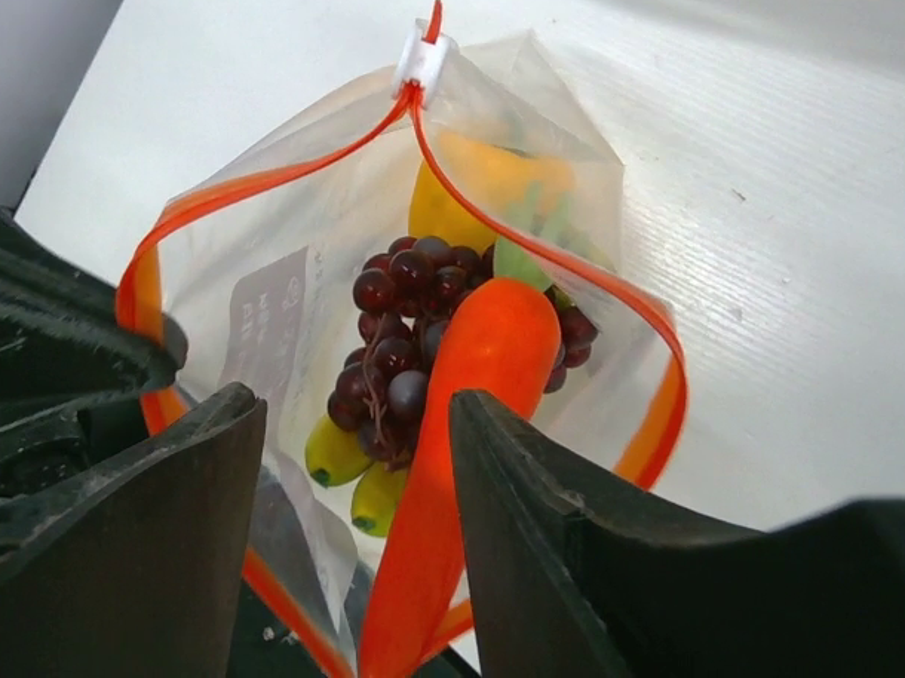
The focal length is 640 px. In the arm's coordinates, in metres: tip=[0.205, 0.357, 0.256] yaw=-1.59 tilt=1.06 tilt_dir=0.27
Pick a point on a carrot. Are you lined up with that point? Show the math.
Carrot: pixel (502, 337)
Going straight down, the gripper lands at: (550, 397)
Gap right in the image ≈ 0.013 m, ignoring height (the point only appears left of the landing spot because of the viewpoint)
Gap up in the image ≈ 0.021 m
Image right, in the arm's axes = (cos(yaw), sin(yaw)) = (cos(-1.59), sin(-1.59)) = (-0.019, -1.000)
Image up, in the arm's axes = (-sin(yaw), cos(yaw)) = (1.000, -0.019)
Move = gap right · image right + gap up · image up = 0.013 · (-0.019, -1.000) + 0.021 · (1.000, -0.019) = (0.021, -0.013) m
Target = tip + move = (0.205, 0.357) + (0.021, -0.013) = (0.226, 0.344) m
Length of the move = √(0.021² + (-0.013)²) = 0.025 m
Lined up (within 0.02 m)? 0.025 ≥ 0.02, so no
